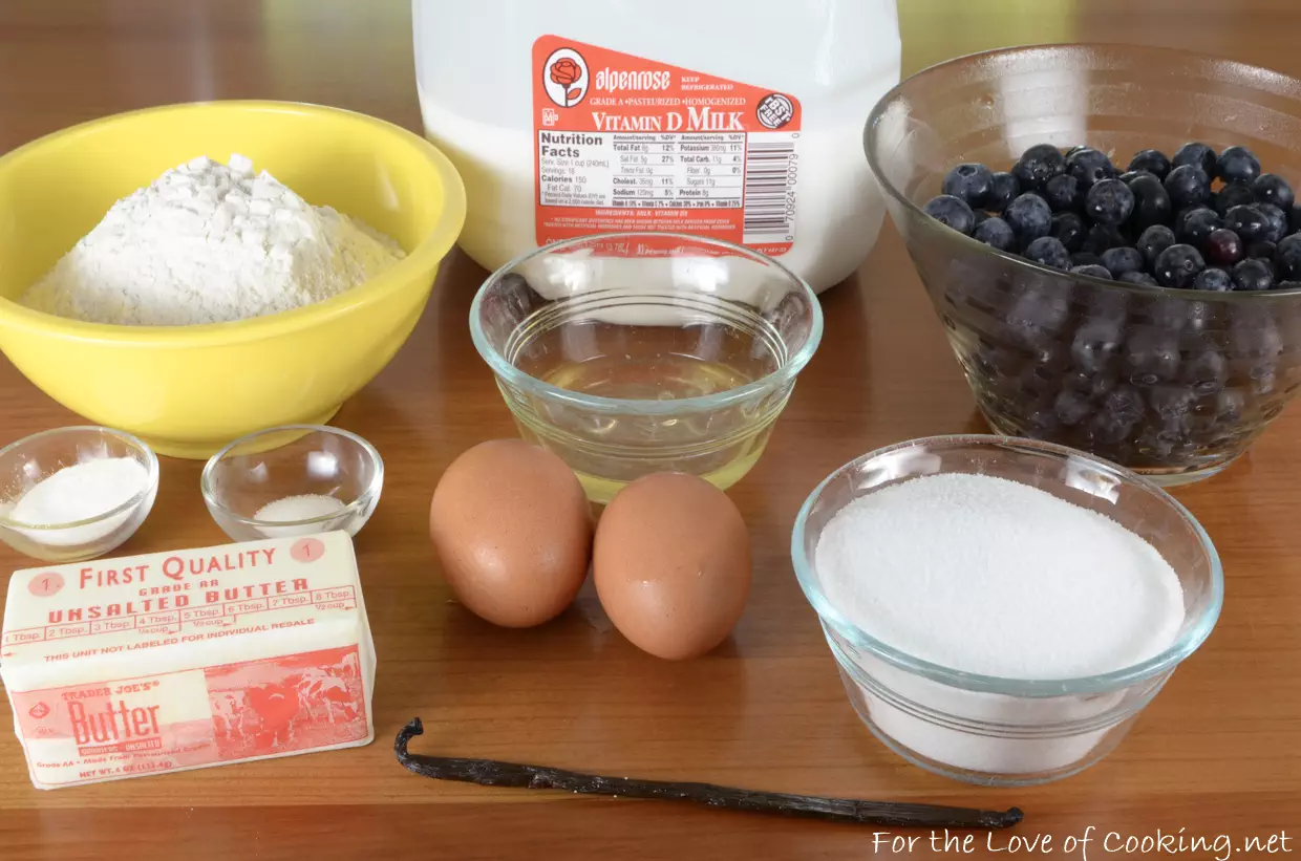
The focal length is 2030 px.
Along the camera's viewing axis, the brown egg near (511,532) is fifty-four centimetres out.
Straight-line distance, the glass bowl of oil near (646,353) to the brown egg near (511,532): fifteen centimetres.
Taking depth into account, the vanilla bean pod near (695,791) and the mound of flour in bowl near (210,251) are twenty-three centimetres apart.
The distance between the camera and point (624,464) comes out to sixty centimetres.
